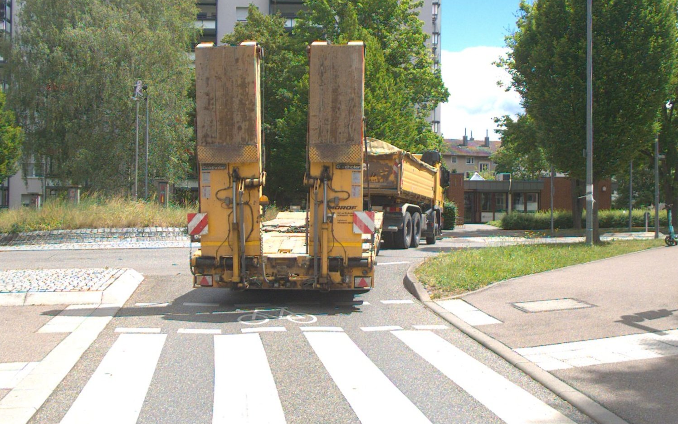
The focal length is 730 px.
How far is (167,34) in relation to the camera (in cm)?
4608

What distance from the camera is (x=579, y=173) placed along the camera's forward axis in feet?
75.6

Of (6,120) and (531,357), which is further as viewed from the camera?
(6,120)

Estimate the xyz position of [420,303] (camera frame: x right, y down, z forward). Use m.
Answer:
(1.18, 1.27, 10.71)

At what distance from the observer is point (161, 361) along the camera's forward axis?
22.2 ft

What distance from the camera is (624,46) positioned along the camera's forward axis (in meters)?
21.5

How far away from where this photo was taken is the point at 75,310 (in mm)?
9426

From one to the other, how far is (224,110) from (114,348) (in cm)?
359

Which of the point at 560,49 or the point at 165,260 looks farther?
the point at 560,49

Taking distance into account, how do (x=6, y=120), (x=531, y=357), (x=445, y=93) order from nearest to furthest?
(x=531, y=357) → (x=6, y=120) → (x=445, y=93)

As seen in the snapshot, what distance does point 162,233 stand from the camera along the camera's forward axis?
22.1 m

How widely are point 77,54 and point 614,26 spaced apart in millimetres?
34860

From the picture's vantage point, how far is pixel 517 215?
164ft

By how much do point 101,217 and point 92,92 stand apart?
23.7 m

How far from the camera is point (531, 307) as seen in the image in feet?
32.0

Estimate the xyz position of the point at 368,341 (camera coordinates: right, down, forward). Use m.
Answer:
(0.32, 1.32, 7.88)

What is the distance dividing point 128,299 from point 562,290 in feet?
20.7

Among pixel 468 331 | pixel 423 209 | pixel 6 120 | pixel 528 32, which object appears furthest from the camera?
pixel 6 120

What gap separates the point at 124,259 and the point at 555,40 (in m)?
13.9

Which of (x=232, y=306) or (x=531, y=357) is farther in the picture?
(x=232, y=306)

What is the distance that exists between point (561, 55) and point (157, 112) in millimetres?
29366

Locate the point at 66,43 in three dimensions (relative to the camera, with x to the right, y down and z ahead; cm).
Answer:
(-1766, -1040, 4692)

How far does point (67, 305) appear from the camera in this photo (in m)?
9.93
